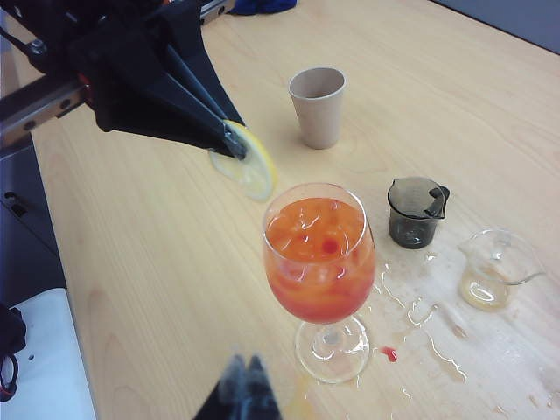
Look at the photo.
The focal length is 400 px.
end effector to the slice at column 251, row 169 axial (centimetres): 13.7
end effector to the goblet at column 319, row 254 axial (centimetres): 13.6
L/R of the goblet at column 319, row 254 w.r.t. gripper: right
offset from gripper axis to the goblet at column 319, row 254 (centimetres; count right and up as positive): [2.8, -7.3]
